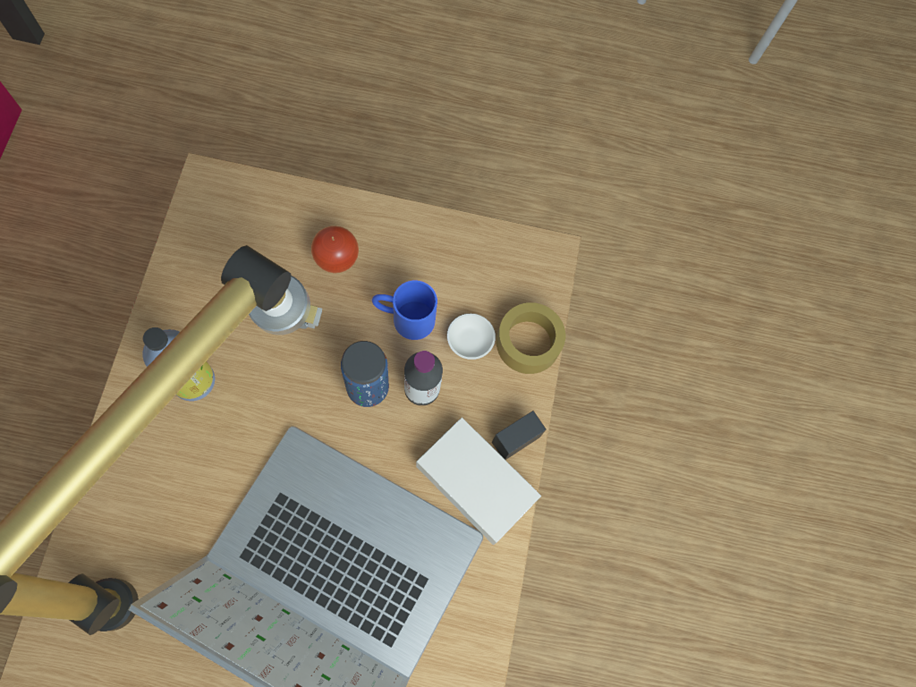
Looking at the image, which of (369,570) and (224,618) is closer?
(224,618)

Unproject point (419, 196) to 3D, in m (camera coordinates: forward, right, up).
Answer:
(2.203, -0.103, 0.400)

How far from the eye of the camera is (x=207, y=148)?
7.239 ft

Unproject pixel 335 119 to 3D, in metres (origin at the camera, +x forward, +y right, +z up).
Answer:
(2.261, -0.340, 0.624)

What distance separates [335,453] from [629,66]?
1.64 meters

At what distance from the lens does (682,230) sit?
222.2 centimetres

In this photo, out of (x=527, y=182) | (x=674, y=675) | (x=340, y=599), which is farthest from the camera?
(x=527, y=182)

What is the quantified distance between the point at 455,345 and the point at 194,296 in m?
0.44

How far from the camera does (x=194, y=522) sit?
1.24 metres

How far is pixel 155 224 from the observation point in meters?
2.13

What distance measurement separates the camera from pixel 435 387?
1232 mm

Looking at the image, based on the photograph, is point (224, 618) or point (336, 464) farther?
point (336, 464)

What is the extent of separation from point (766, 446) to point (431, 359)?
1.22 metres

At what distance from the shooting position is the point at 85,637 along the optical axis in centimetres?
117.6

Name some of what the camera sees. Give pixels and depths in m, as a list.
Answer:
- bowl [470,336]: 1.353 m
- laptop [318,576]: 1.210 m

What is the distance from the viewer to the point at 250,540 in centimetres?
122.0

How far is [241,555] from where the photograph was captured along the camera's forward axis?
3.978ft

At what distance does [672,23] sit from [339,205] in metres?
1.51
